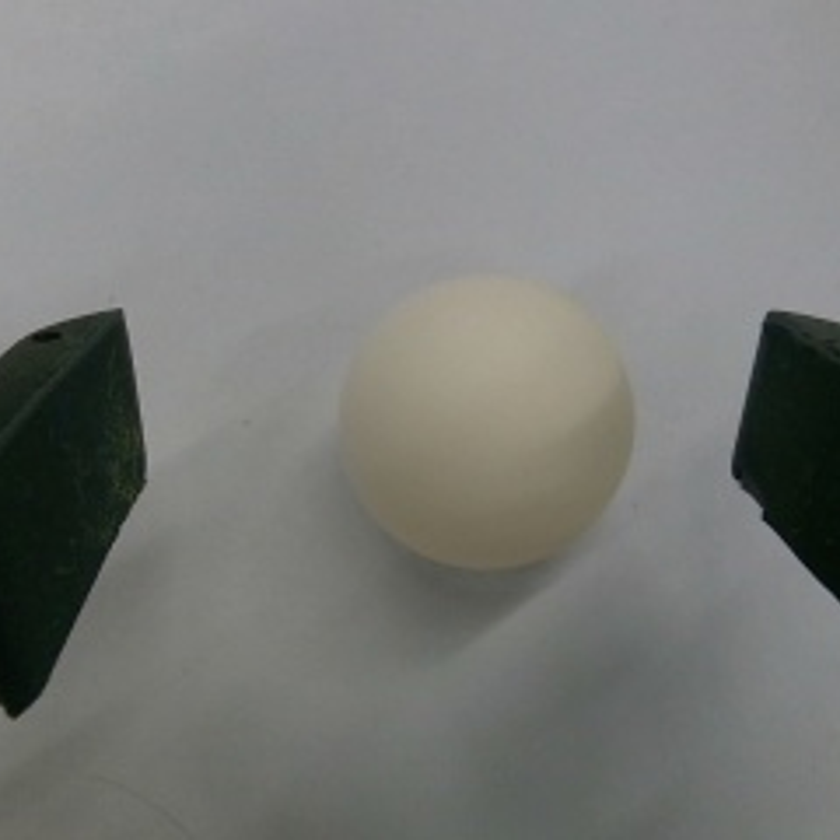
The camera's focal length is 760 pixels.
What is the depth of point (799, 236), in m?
0.141
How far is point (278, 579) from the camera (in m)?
0.115
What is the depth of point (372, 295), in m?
0.131
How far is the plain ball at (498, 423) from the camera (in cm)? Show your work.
True span ≈ 3.7 cm
Edges: (341, 423), (635, 423)
Span in the image = 635 - 341 = 294 px
Distance from the camera = focal length × true span / span in the image = 760 × 3.7 / 294 = 9.6 cm
